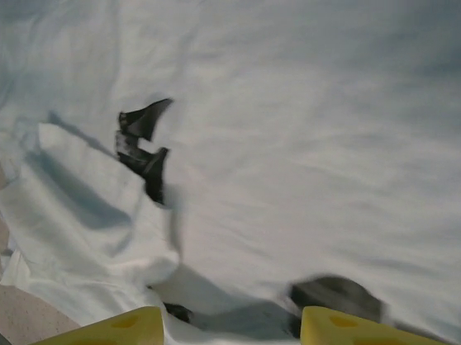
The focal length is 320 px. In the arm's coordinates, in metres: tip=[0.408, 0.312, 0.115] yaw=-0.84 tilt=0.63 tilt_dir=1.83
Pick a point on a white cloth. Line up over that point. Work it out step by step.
White cloth: at (325, 127)
Spot straight below the gripper: (328, 236)
Error right in the image ≈ -0.002 m
Error up in the image ≈ 0.057 m
Image right, in the arm's axes = (cos(yaw), sin(yaw)) = (cos(-0.84), sin(-0.84)) = (0.667, -0.745)
Image up, in the arm's axes = (-sin(yaw), cos(yaw)) = (0.745, 0.667)
Move = error right × image right + error up × image up = -0.002 × (0.667, -0.745) + 0.057 × (0.745, 0.667) = (0.041, 0.040) m
New position = tip + move = (0.408, 0.312) + (0.041, 0.040) = (0.449, 0.352) m
Length of the move = √(0.041² + 0.040²) = 0.057 m
Lined up before moving (within 0.02 m)? 0.057 ≥ 0.02, so no
